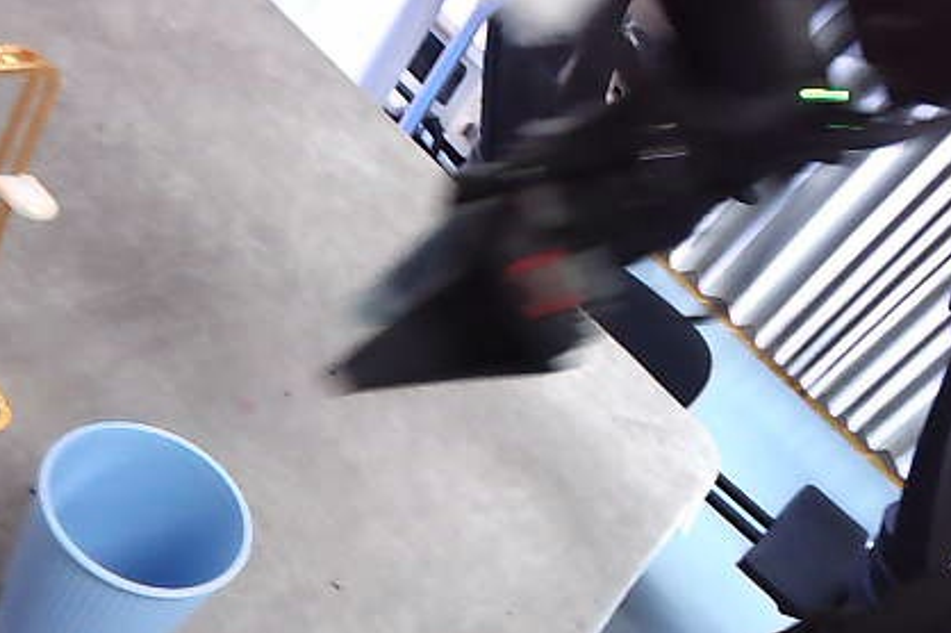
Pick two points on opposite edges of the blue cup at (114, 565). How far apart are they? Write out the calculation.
True size ~ 7.5 cm
Endpoints: (18, 534), (207, 595)
Size in pixels = sqrt((207 - 18)**2 + (595 - 534)**2) = 199 px
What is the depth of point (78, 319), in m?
0.599
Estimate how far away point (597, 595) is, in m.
0.708
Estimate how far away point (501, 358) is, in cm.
31.8
